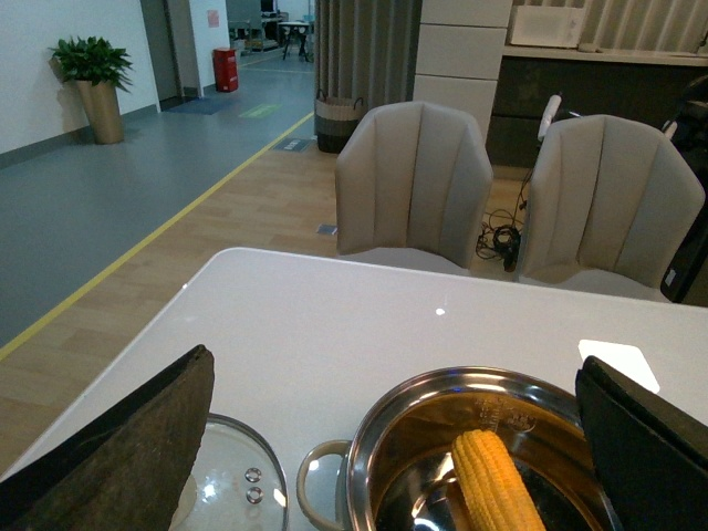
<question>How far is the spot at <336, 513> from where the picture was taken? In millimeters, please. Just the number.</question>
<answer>313</answer>
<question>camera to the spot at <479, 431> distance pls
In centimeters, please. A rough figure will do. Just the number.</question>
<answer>40</answer>
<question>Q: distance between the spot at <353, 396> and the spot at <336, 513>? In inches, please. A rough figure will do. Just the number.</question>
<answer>10</answer>
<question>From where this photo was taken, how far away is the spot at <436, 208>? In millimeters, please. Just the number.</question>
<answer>1400</answer>
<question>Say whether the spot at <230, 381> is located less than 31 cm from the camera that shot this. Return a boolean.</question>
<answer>False</answer>
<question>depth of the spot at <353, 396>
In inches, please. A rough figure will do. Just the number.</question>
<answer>22</answer>
